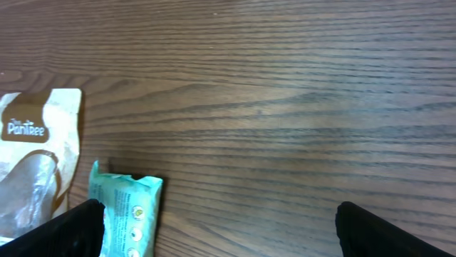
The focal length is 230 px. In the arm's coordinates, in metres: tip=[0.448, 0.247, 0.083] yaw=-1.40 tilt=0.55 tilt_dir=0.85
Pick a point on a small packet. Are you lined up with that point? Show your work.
Small packet: at (129, 196)
Where the gripper would land: (267, 172)
Offset right in the picture: about -0.114 m
Offset up in the picture: about -0.025 m
Picture right, in the arm's axes = (cos(yaw), sin(yaw)) = (cos(-1.40), sin(-1.40)) = (0.170, -0.985)
Picture up, in the arm's axes = (-sin(yaw), cos(yaw)) = (0.985, 0.170)
Move = offset right * picture right + offset up * picture up = -0.114 * (0.170, -0.985) + (-0.025) * (0.985, 0.170) = (-0.044, 0.108) m
Target = tip + move = (0.448, 0.247) + (-0.044, 0.108) = (0.404, 0.355) m
Distance to move = sqrt((-0.044)^2 + 0.108^2) = 0.117 m
Lined up (within 0.02 m)? 0.117 >= 0.02, so no
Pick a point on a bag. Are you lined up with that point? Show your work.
Bag: at (38, 124)
Where the gripper would land: (267, 172)
Offset right in the picture: about -0.259 m
Offset up in the picture: about 0.035 m
Picture right, in the arm's axes = (cos(yaw), sin(yaw)) = (cos(-1.40), sin(-1.40)) = (0.170, -0.985)
Picture up, in the arm's axes = (-sin(yaw), cos(yaw)) = (0.985, 0.170)
Move = offset right * picture right + offset up * picture up = -0.259 * (0.170, -0.985) + 0.035 * (0.985, 0.170) = (-0.010, 0.261) m
Target = tip + move = (0.448, 0.247) + (-0.010, 0.261) = (0.438, 0.508) m
Distance to move = sqrt((-0.010)^2 + 0.261^2) = 0.261 m
Lined up (within 0.02 m)? 0.261 >= 0.02, so no
